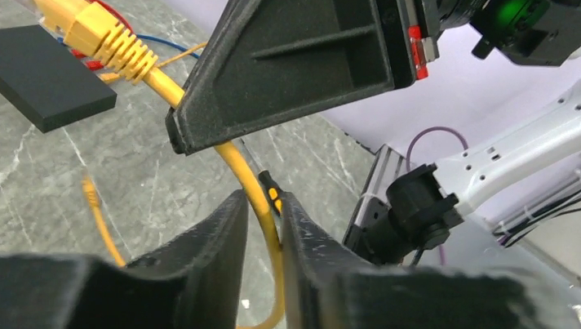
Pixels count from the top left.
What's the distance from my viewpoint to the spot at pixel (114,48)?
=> Depth: 92 mm.
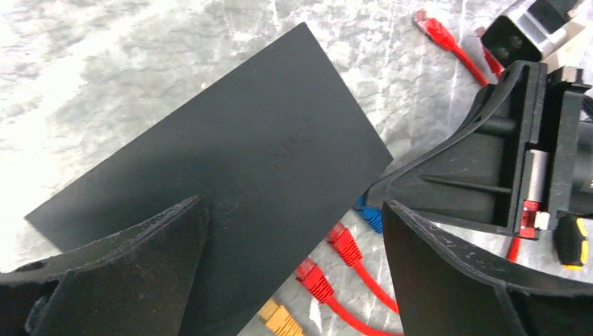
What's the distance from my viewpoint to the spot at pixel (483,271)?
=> Depth: 73 mm.
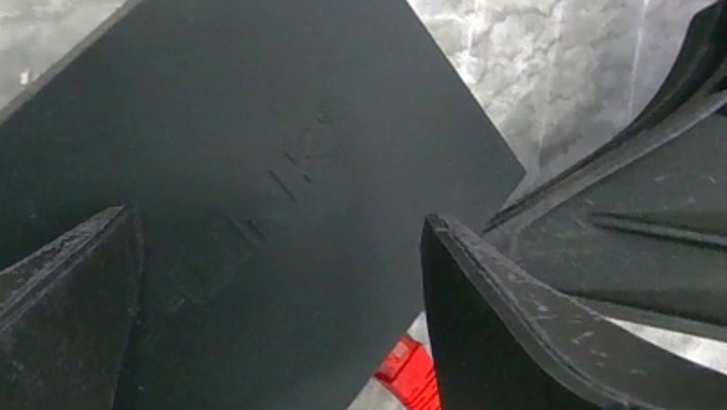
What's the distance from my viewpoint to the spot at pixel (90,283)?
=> Depth: 119 mm.
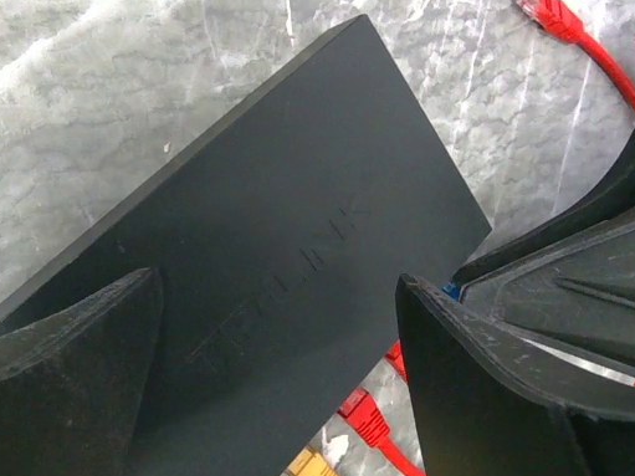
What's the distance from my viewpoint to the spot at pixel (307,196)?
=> Depth: 173 mm.
